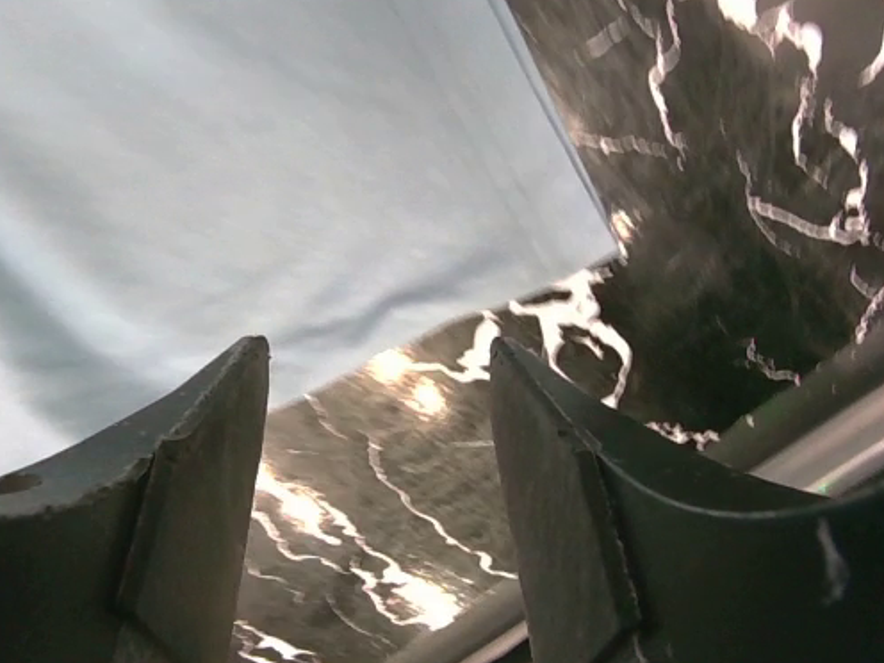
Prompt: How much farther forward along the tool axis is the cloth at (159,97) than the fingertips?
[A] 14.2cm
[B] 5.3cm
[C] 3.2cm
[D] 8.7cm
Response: D

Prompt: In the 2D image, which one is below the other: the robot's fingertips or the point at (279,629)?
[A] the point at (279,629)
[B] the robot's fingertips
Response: A

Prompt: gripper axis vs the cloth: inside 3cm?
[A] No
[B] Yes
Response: A

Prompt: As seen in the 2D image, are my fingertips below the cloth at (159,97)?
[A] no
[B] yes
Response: B

